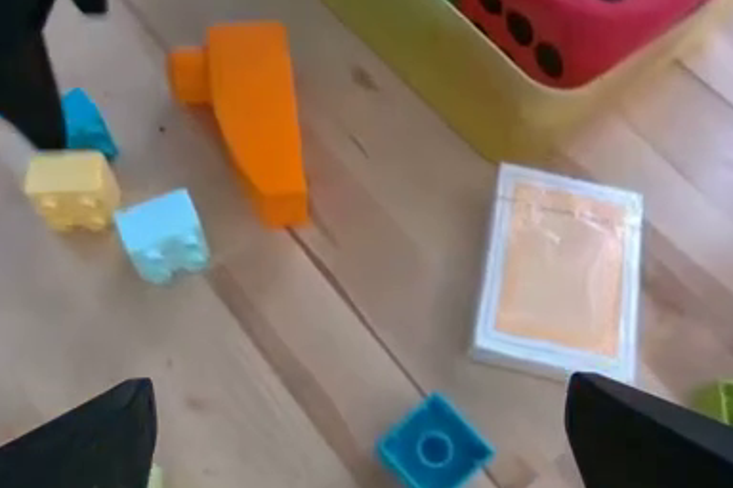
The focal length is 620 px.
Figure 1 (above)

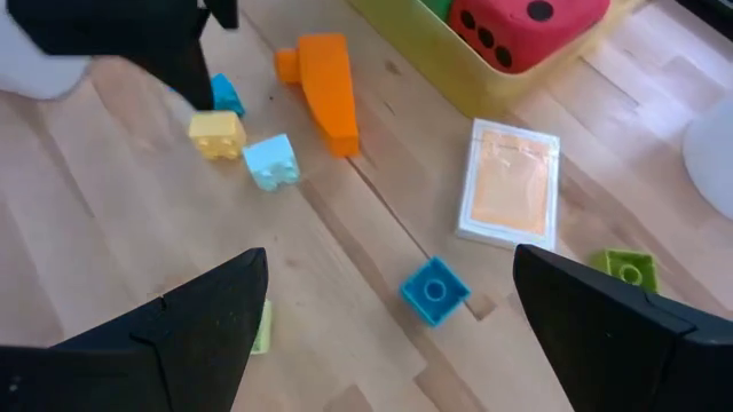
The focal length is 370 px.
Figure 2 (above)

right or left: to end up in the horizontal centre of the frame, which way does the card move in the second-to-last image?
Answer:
left
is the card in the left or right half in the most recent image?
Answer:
right
